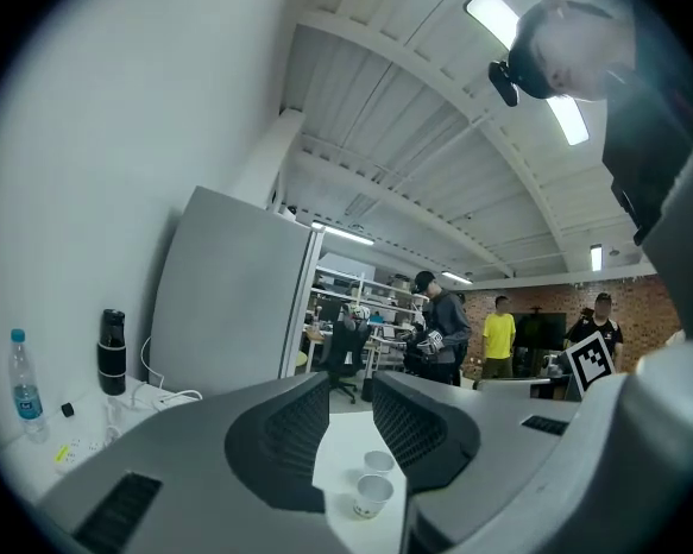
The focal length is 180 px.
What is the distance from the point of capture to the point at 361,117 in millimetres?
1430

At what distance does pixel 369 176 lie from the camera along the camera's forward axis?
7.407 ft

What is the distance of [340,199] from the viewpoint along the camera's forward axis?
9.584ft

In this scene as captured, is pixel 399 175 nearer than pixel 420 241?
Yes

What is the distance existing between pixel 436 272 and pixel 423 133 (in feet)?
12.692

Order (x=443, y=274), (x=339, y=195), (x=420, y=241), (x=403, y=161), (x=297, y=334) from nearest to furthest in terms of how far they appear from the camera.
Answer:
(x=297, y=334), (x=403, y=161), (x=339, y=195), (x=420, y=241), (x=443, y=274)

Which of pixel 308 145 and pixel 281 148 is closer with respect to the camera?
pixel 281 148

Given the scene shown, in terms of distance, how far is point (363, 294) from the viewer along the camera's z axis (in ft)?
13.353

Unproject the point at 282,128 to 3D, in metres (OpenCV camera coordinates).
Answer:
(-0.600, -1.364, 1.348)

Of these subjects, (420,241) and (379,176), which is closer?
(379,176)

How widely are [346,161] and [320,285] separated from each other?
232.5 cm

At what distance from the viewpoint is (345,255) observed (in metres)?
4.274

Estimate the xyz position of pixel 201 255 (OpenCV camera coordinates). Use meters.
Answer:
(-0.516, -0.080, 0.545)

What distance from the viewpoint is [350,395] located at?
2151mm

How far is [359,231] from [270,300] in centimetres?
348.6

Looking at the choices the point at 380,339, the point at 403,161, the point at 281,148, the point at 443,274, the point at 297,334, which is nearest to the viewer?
the point at 297,334

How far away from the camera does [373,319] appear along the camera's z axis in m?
3.739

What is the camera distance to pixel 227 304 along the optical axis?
0.587 metres

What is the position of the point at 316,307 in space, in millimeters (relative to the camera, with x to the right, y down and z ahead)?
(-498, 506, 2959)

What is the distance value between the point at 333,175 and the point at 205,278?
2.101 m

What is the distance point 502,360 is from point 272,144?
4.138m

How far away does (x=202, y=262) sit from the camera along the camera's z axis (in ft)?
1.796

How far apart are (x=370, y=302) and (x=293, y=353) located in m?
3.289
